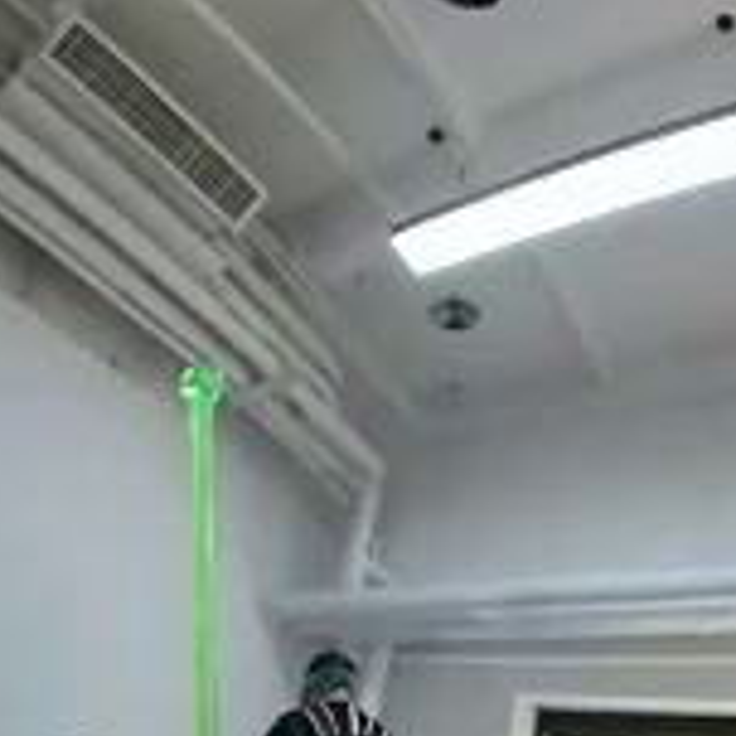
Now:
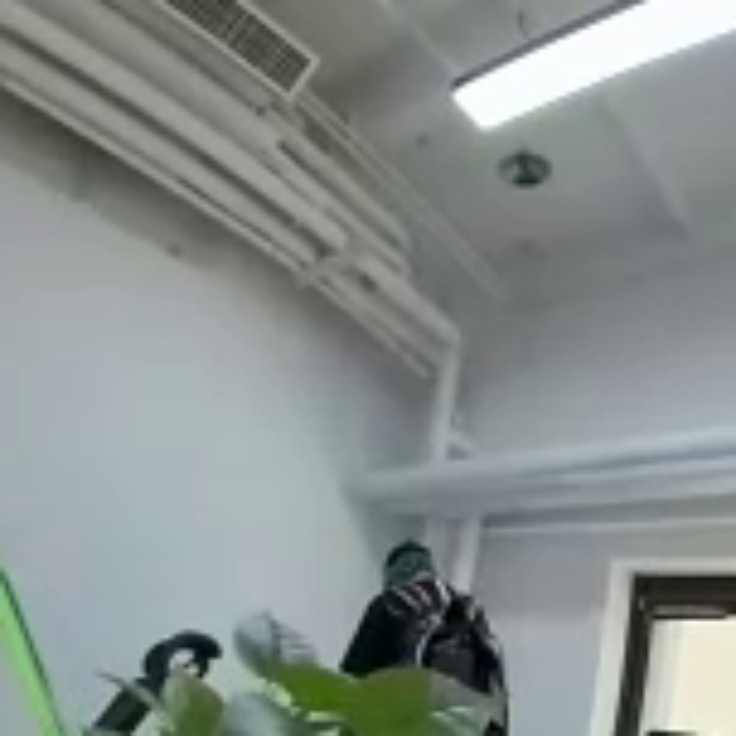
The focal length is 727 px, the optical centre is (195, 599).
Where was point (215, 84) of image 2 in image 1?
[167, 207]
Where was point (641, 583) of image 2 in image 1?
[545, 717]
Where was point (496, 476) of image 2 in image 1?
[408, 606]
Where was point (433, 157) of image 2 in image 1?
[369, 294]
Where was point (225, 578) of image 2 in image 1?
[129, 690]
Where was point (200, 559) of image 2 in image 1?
[107, 669]
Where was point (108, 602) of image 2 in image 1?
[8, 708]
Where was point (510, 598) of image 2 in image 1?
[417, 725]
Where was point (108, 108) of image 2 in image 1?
[61, 219]
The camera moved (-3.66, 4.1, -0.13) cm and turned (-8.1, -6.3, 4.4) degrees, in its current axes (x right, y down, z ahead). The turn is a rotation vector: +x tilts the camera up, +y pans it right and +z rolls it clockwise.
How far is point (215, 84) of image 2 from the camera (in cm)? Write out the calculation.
In image 1: (167, 207)
Lens distortion: too large to triangulate
Estimated depth ≈ 211.1 cm
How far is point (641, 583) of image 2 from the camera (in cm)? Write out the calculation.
In image 1: (545, 717)
Lens distortion: too large to triangulate
Estimated depth ≈ 287.3 cm
